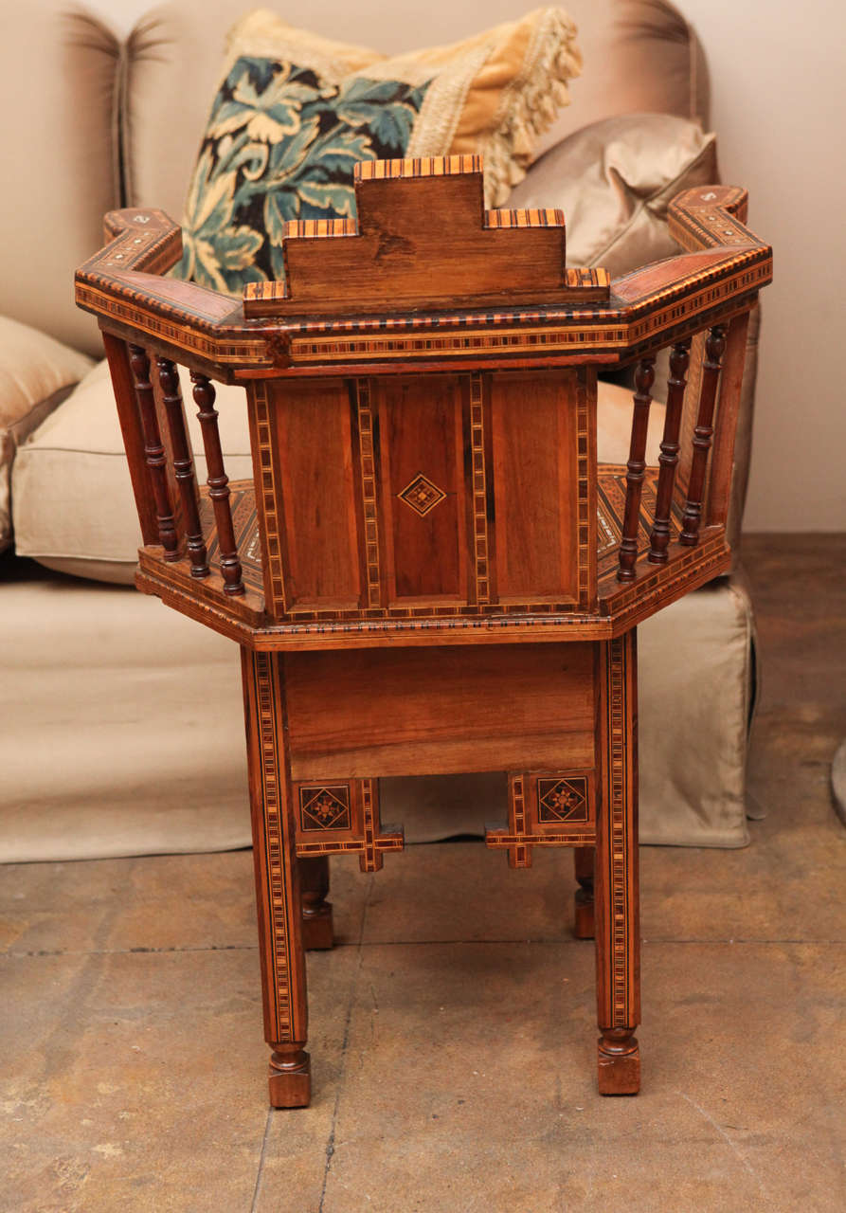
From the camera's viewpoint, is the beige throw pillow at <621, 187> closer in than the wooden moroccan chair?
No.

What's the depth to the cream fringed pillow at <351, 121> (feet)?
Around 8.3 feet.

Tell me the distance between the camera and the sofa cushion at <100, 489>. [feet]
Around 7.6 feet.

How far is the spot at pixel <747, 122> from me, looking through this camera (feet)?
Around 10.2 feet.

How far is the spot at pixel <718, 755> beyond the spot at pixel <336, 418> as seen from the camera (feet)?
Around 1.9 feet.

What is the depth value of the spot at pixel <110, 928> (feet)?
Around 7.5 feet.

